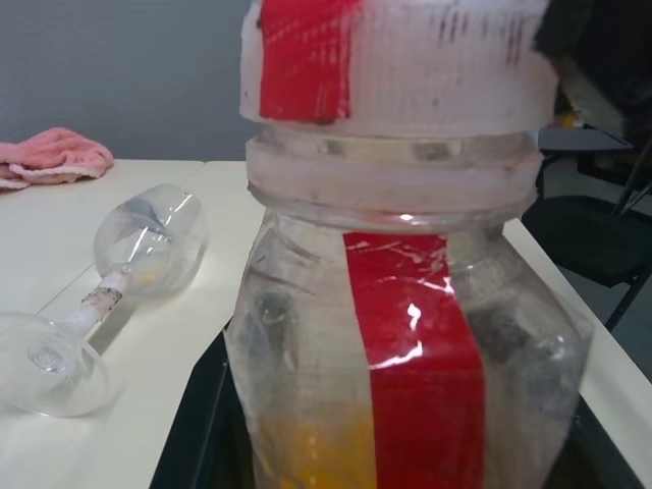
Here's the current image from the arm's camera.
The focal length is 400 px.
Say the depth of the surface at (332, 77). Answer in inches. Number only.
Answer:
2.4
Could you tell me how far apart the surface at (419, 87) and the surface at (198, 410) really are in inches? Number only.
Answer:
2.4
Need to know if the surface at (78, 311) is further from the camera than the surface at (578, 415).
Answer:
yes
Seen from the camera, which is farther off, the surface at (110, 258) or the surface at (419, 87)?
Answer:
surface at (110, 258)
